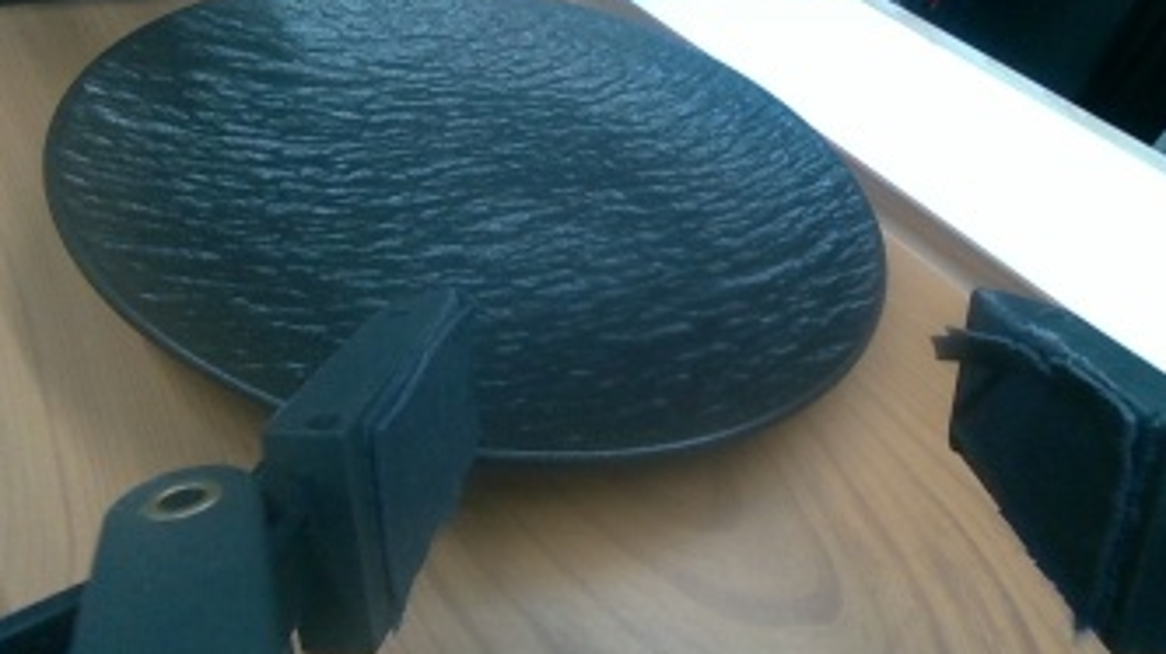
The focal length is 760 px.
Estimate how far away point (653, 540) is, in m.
0.155
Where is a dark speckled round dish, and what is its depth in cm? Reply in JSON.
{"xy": [341, 145], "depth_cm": 20.3}
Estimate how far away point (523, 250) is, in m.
0.193
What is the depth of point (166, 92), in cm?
18.8
